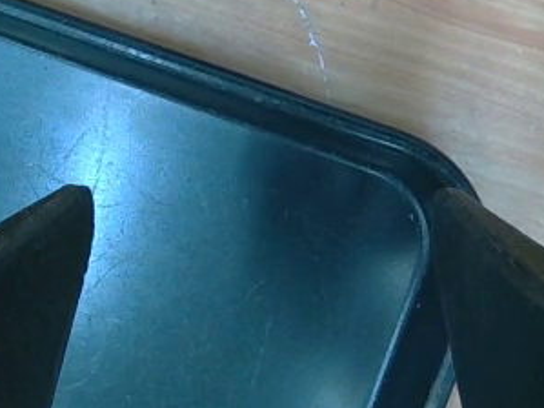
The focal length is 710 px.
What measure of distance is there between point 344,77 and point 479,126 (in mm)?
44

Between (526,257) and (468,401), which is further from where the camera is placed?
(468,401)

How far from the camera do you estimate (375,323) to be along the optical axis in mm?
229

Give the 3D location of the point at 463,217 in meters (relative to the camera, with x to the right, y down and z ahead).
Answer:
(0.035, 0.002, 0.128)

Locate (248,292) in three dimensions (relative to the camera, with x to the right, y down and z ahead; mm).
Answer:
(-7, 27, 231)

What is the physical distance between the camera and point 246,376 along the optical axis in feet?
0.776

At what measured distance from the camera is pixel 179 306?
23.5 centimetres

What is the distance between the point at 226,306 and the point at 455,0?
0.394 feet

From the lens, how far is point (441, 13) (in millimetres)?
210

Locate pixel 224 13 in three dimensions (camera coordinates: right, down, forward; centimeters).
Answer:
(-1.5, -5.9, 21.7)

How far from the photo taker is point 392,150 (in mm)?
199

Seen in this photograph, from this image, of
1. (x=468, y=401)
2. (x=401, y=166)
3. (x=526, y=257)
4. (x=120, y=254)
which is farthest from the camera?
(x=120, y=254)

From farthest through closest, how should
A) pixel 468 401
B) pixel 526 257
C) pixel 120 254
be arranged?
pixel 120 254 > pixel 468 401 > pixel 526 257

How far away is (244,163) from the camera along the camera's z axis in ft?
0.733

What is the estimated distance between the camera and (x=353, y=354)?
23.1 cm

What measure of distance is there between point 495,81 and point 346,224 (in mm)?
64

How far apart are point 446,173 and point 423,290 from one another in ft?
0.146

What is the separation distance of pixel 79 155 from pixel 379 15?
0.105 metres

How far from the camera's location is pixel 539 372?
9.1 centimetres

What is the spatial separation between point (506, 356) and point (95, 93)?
0.161 m

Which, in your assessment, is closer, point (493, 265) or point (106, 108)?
point (493, 265)

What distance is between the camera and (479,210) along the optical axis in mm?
129
